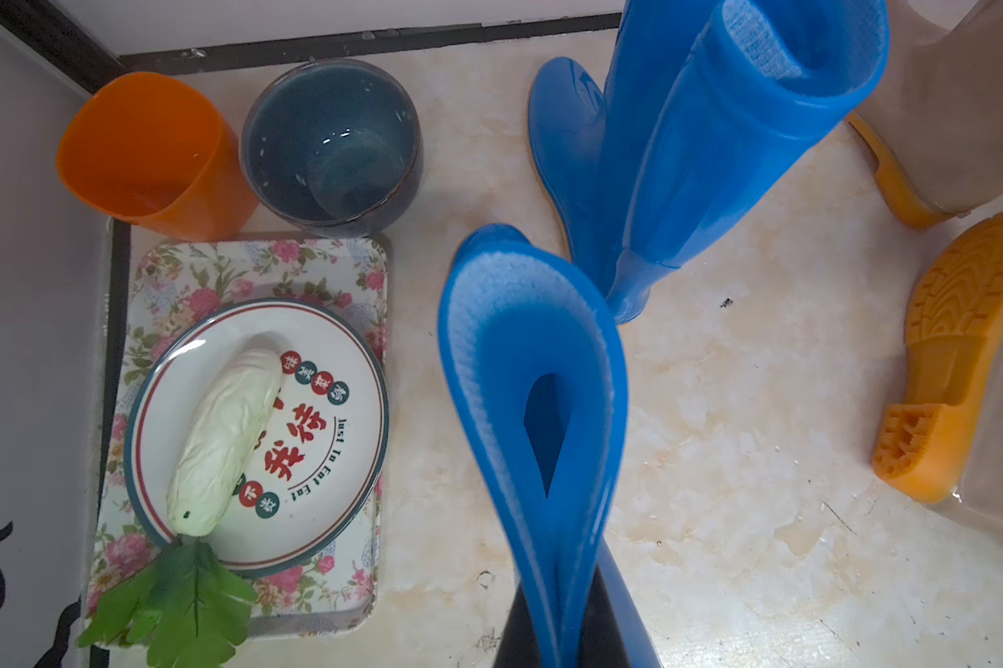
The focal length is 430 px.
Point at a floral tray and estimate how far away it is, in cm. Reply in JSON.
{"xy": [317, 596], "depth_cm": 33.6}
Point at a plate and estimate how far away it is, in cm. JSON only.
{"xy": [317, 458], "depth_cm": 34.9}
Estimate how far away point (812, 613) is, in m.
0.35
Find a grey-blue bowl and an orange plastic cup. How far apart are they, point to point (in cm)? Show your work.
Grey-blue bowl: at (330, 152), depth ≈ 38.7 cm
Orange plastic cup: at (150, 165), depth ≈ 36.7 cm
Gap in the image plane ≈ 14.5 cm
Depth gap = 38.7 − 36.7 = 2.0 cm
Straight-line distance = √(gap in the image plane² + depth gap²) = √(14.5² + 2.0²) = 14.6 cm
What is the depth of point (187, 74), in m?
0.42
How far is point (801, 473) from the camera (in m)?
0.37
